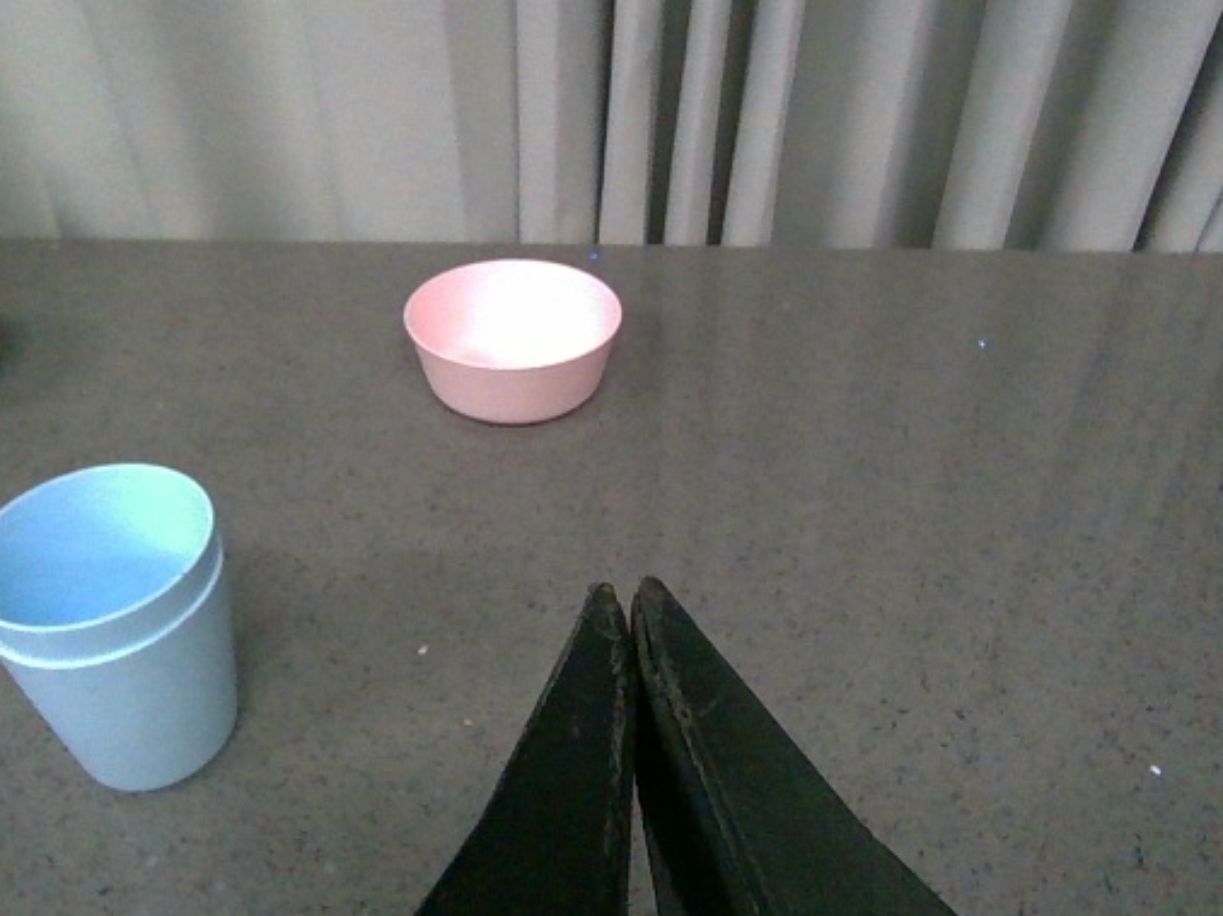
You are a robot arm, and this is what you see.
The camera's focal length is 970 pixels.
**Question:** Along its longest axis, how long is the cup at x=93, y=578? Roughly is fine.
**Answer:** 114 millimeters

**Question:** Which lies at the greater depth: the bowl at x=511, y=332 or the cup at x=93, y=578?
**Answer:** The bowl

**Question:** I need the actual distance from the bowl at x=511, y=332 to the cup at x=93, y=578, not the on-screen one. Roughly is fine.
**Answer:** 302 millimeters

